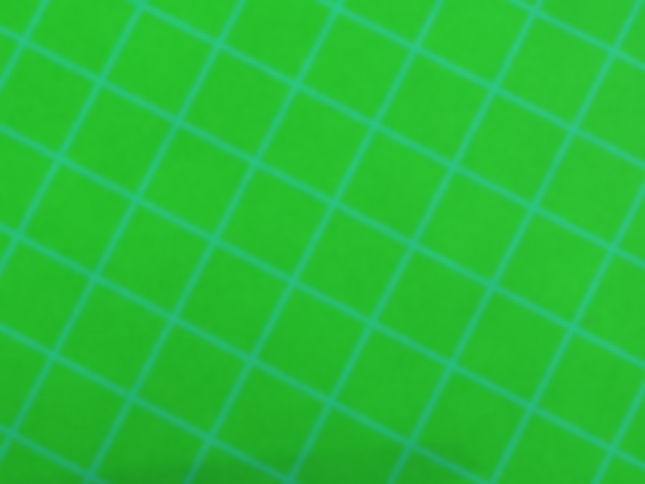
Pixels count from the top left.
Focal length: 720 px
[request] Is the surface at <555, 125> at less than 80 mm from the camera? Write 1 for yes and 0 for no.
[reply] 0
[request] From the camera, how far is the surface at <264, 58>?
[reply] Somewhere near 107 mm.
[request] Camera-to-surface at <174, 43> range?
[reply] 105 mm, roughly.
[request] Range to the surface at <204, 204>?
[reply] Roughly 105 mm.
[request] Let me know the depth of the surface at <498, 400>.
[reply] 110 mm.
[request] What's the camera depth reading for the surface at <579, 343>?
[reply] The camera is 112 mm from the surface at <579, 343>.
